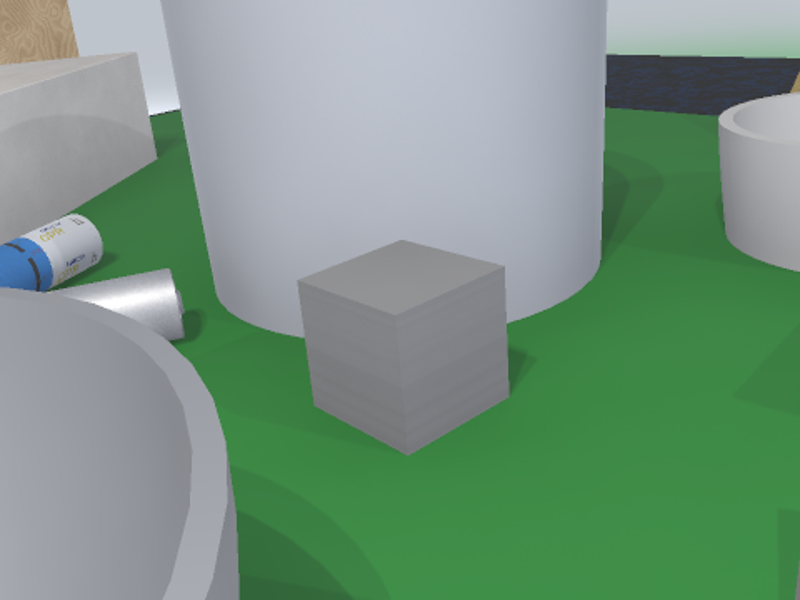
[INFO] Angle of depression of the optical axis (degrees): 23 degrees
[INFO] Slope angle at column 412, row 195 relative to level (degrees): 89 degrees
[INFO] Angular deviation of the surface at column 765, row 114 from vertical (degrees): 4 degrees
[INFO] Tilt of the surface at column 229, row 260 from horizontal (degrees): 89 degrees
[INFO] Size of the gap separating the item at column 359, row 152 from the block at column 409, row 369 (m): 0.010 m
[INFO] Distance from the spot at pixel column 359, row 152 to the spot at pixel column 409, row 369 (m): 0.065 m
